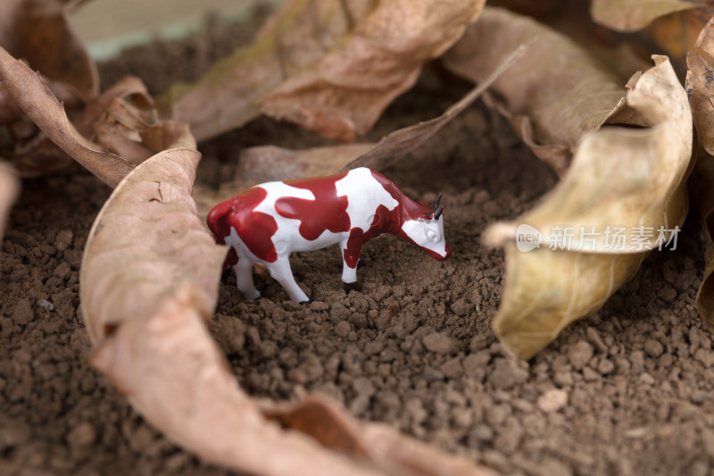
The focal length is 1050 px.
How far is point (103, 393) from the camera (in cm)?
21.4
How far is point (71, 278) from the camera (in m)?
0.253
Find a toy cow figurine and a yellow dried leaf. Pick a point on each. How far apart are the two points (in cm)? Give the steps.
Toy cow figurine: pixel (319, 224), depth ≈ 24.2 cm
Yellow dried leaf: pixel (598, 206), depth ≈ 20.1 cm
Offset in the image plane ≈ 5.5 cm
Depth offset = 24.2 - 20.1 = 4.1 cm
Distance = √(offset in the image plane² + depth offset²) = √(5.5² + 4.1²) = 6.9 cm
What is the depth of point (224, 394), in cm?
19.1
